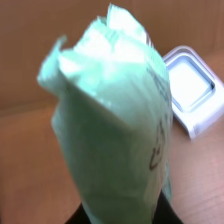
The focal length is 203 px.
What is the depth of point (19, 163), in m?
0.44
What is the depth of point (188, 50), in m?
0.34
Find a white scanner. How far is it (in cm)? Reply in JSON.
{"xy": [196, 93], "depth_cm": 32.5}
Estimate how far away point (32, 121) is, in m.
0.47
